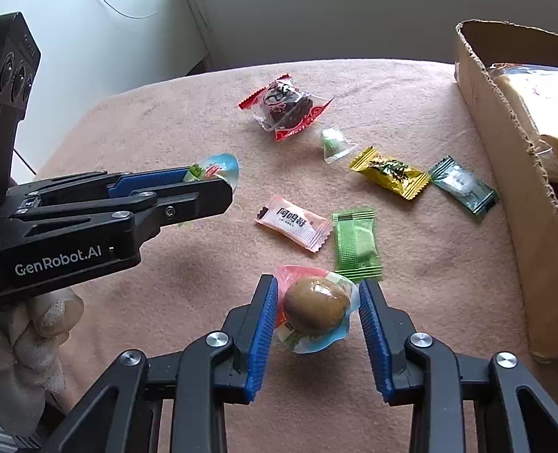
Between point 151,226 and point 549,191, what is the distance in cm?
16.2

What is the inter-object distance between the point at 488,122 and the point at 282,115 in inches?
5.87

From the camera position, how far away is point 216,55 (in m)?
0.781

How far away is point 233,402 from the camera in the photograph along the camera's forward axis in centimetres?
7.1

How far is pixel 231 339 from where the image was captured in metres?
0.082

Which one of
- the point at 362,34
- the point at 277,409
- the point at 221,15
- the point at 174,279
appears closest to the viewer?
the point at 277,409

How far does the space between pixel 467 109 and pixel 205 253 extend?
232 mm

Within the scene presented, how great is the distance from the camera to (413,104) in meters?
0.211

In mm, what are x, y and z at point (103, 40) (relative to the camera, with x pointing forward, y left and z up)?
(459, 403, 391)

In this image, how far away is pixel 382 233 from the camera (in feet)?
0.519

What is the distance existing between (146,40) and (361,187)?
27.64 inches

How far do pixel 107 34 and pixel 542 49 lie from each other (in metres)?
0.754

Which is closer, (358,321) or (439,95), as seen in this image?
(358,321)

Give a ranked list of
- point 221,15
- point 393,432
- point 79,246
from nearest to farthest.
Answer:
point 79,246 < point 393,432 < point 221,15

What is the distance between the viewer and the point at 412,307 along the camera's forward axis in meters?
0.129

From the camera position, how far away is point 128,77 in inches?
21.98

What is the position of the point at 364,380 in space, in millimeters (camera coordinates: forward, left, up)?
(117, -37, -72)

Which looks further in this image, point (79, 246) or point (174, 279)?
point (174, 279)

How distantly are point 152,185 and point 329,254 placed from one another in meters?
0.111

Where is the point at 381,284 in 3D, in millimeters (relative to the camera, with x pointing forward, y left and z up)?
(142, -52, -30)

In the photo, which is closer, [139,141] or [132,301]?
[132,301]

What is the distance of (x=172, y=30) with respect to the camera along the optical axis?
24.83 inches

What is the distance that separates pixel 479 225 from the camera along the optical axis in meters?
0.140
